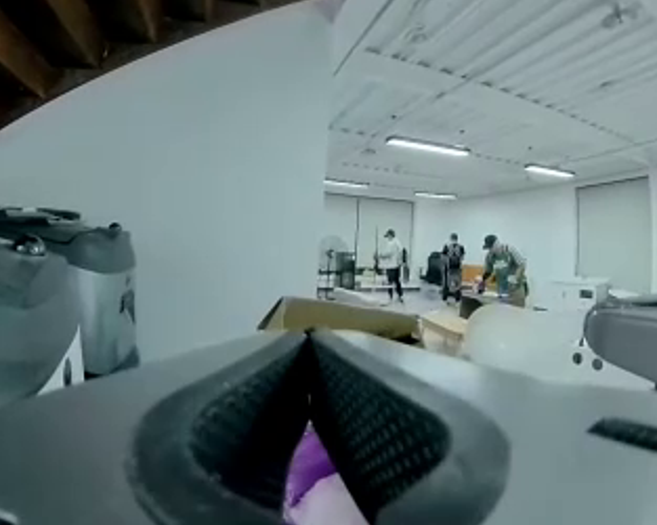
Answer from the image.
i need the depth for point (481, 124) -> 340.1 cm from the camera.
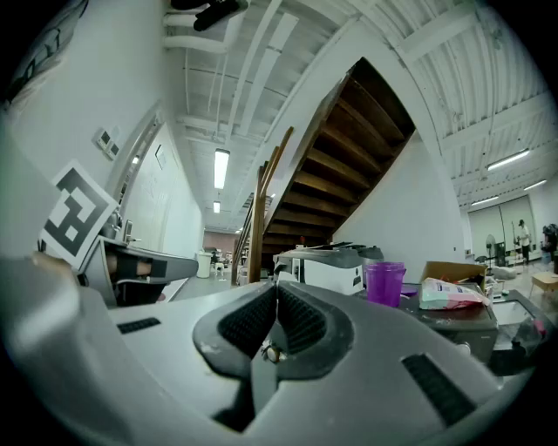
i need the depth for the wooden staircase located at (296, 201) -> 156.3 cm from the camera.
